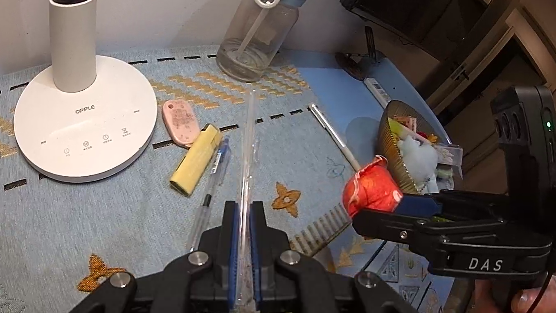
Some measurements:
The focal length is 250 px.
Suppose you skip the pouch except when it is nearer the camera than the white pen at (336, 135). Do you skip the pouch?
1) no
2) yes
1)
Copying the photo's arrangement of the pink key fob and the pouch onto a shelf, which side would the pouch occupy, right or left?
1) right
2) left
1)
Between the white desk lamp and the image centre, which has the smaller pixel x-coordinate, the object or the centre?
1) the object
2) the centre
1)
With x counting up from the image's left edge, would assigning the white pen at (336, 135)'s x to the blue pen at (215, 176) by mistake give an x that is too small or too large?
1) too small
2) too large
2)
With pixel columns counted from the left edge, is the centre column minus the pouch's column positive or negative?
1) positive
2) negative
2)
For the part of the dark ribbed bowl at (393, 139) to be kept by the crop, which half of the frame should be trimmed off, left or right?
1) left
2) right
1)
